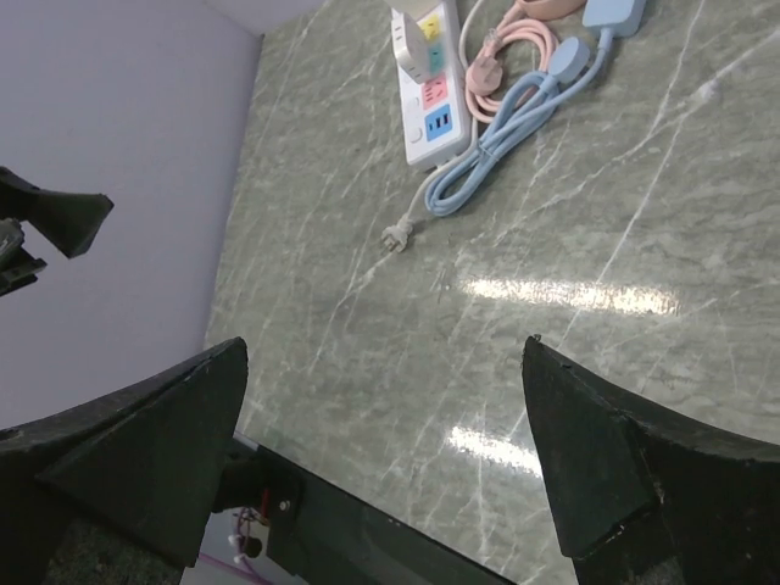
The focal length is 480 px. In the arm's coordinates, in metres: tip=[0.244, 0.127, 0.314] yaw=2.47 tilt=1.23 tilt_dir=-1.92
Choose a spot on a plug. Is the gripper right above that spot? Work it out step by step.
Plug: pixel (613, 18)
Going straight down, the gripper lands at: (660, 380)
Error right in the picture ≈ 0.006 m (measured in the arm's xy plane; from this camera angle, the point appears left of the landing spot)
Error up in the picture ≈ 0.307 m
Picture right, in the arm's axes = (cos(yaw), sin(yaw)) = (cos(2.47), sin(2.47)) = (-0.783, 0.622)
Picture up, in the arm's axes = (-sin(yaw), cos(yaw)) = (-0.622, -0.783)
Move = error right · picture right + error up · picture up = 0.006 · (-0.783, 0.622) + 0.307 · (-0.622, -0.783) = (-0.196, -0.237) m
New position = tip + move = (0.244, 0.127) + (-0.196, -0.237) = (0.048, -0.110) m
Distance to move = √((-0.196)² + (-0.237)²) = 0.308 m
Lined up (within 0.02 m)? 0.308 ≥ 0.02, so no
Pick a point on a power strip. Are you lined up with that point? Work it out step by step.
Power strip: pixel (434, 112)
Going straight down, the gripper lands at: (660, 380)
Error right in the picture ≈ -0.186 m
Error up in the picture ≈ 0.295 m
Picture right, in the arm's axes = (cos(yaw), sin(yaw)) = (cos(2.47), sin(2.47)) = (-0.783, 0.622)
Picture up, in the arm's axes = (-sin(yaw), cos(yaw)) = (-0.622, -0.783)
Move = error right · picture right + error up · picture up = -0.186 · (-0.783, 0.622) + 0.295 · (-0.622, -0.783) = (-0.038, -0.347) m
New position = tip + move = (0.244, 0.127) + (-0.038, -0.347) = (0.206, -0.220) m
Distance to move = √((-0.038)² + (-0.347)²) = 0.349 m
Lined up (within 0.02 m)? 0.349 ≥ 0.02, so no
